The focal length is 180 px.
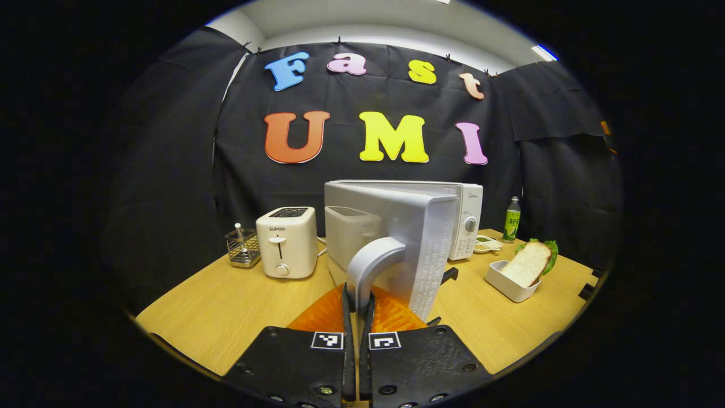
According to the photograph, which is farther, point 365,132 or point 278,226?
point 365,132

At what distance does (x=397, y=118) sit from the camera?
0.770 m

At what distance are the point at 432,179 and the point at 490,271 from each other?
0.583m

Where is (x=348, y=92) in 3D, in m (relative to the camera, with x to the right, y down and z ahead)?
(-0.054, -0.641, 0.723)

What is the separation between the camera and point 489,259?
1.392 ft

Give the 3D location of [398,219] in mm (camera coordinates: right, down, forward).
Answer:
(27, 10, 124)

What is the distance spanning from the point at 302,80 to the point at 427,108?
2.203 ft

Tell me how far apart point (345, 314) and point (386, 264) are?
0.150 feet

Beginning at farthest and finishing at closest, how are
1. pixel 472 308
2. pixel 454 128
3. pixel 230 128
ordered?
pixel 454 128
pixel 230 128
pixel 472 308

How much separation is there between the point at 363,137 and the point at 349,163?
0.504ft

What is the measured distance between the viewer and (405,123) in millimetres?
770

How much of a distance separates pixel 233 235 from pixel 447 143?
3.156 feet

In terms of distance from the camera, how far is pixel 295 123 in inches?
27.42

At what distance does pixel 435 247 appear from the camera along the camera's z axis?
112mm

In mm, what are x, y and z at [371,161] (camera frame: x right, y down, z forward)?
(54, -227, 776)

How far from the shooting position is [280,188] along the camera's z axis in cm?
70.8

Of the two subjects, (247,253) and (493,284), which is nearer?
(493,284)

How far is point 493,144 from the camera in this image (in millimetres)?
776

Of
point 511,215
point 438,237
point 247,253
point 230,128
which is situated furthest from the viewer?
point 230,128

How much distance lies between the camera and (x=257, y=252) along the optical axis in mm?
425

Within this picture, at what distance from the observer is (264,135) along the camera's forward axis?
0.665 meters

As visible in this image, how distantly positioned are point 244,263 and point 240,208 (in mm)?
431

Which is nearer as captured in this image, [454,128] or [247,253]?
[247,253]
